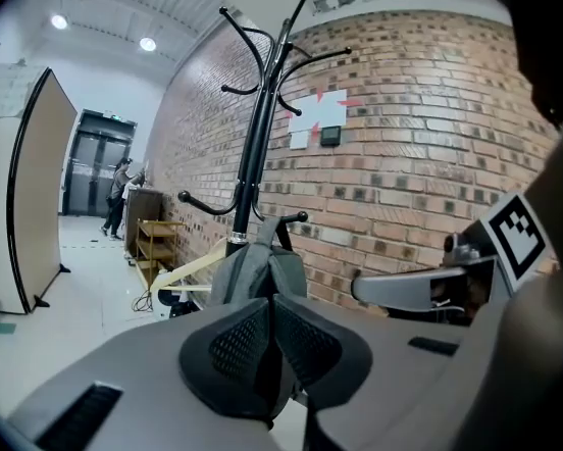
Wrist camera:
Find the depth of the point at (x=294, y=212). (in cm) 70.2 centimetres
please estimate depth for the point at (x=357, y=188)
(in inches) 21.9 inches
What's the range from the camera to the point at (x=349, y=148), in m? 0.570 metres
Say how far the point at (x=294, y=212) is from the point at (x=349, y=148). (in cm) 36.4 centimetres
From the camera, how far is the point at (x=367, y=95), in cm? 50.9 centimetres
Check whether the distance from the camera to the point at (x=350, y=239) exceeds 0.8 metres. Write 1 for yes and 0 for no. 0
